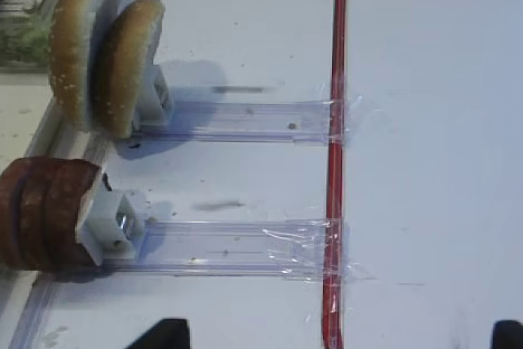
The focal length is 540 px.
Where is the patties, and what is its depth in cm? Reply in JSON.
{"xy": [44, 210], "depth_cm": 28.4}
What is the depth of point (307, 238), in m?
0.34
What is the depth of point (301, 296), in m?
0.32
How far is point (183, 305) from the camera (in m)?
0.31
